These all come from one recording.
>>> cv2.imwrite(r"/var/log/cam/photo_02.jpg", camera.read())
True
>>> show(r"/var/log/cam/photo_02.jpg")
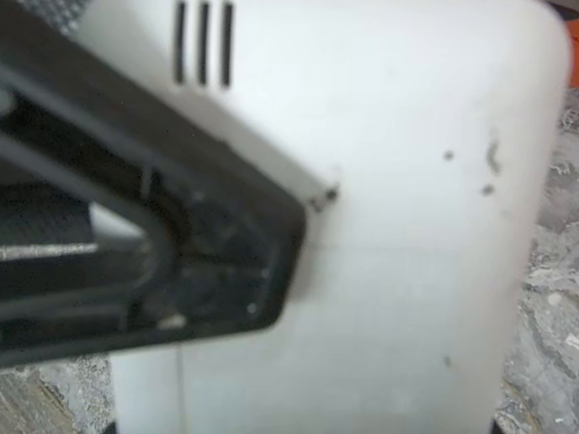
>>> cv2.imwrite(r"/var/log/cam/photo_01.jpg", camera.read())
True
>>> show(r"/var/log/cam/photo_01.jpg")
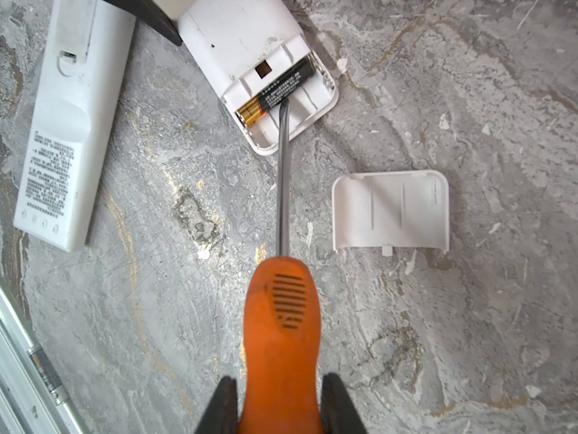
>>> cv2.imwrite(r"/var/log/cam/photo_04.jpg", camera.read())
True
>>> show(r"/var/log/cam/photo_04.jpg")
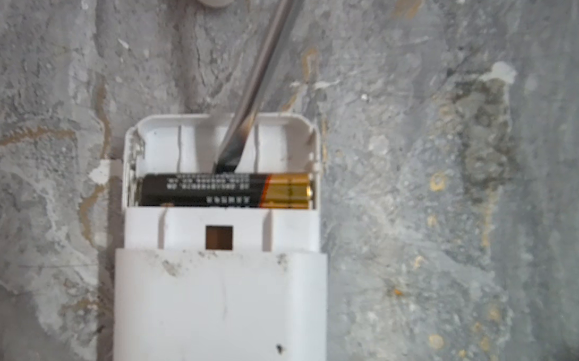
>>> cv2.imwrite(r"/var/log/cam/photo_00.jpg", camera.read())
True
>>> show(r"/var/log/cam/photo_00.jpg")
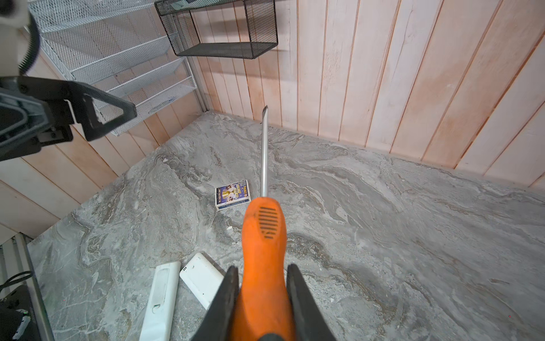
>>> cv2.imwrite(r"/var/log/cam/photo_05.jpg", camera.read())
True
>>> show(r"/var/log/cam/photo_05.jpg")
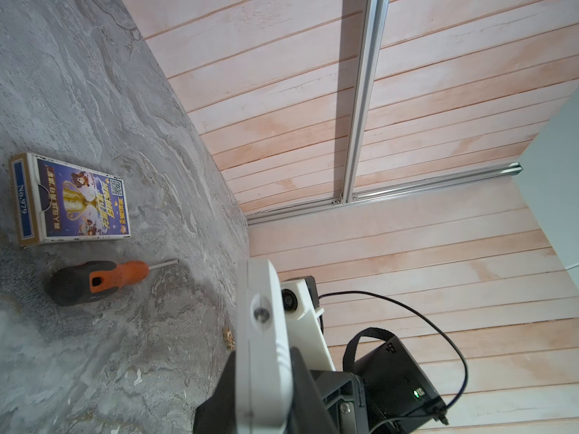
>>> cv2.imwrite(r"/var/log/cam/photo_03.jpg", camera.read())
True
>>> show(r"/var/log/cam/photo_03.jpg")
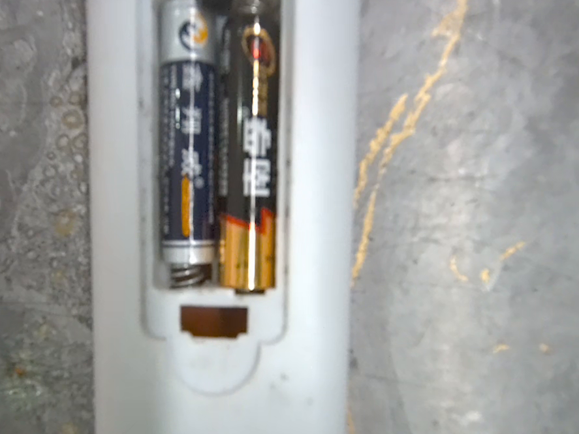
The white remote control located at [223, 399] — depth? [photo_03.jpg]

0.074 m

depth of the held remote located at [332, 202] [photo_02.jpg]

0.063 m

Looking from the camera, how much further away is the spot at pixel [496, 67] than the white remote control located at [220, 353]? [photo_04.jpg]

0.058 m

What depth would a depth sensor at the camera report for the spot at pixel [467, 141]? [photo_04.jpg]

0.128 m

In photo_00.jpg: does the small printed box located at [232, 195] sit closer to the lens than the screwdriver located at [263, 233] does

nope

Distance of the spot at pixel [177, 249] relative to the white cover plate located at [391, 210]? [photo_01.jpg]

0.128 m

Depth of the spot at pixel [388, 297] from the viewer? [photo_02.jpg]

0.069 m

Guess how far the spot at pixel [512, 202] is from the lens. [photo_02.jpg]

0.064 m

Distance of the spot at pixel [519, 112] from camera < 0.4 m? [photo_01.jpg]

yep

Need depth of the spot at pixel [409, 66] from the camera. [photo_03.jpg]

0.096 m

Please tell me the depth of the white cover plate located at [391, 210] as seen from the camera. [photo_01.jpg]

0.173 m

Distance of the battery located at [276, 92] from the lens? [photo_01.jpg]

0.169 m

